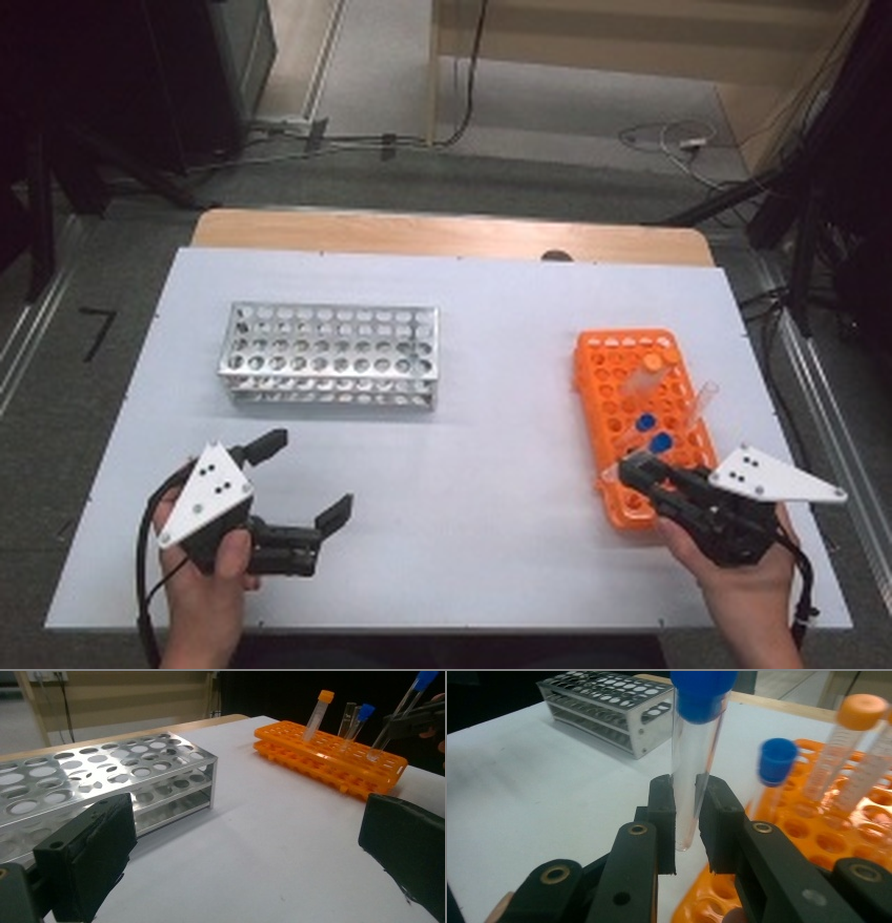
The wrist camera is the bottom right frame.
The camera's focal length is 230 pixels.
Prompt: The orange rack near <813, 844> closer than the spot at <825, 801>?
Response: yes

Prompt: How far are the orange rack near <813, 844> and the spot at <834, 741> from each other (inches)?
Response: 2.7 in

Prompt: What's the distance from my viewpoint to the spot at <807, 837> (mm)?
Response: 161 mm

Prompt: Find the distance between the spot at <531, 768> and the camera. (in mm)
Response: 336 mm

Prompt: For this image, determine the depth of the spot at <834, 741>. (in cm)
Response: 14.5 cm

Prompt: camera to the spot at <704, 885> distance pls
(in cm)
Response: 14.2 cm

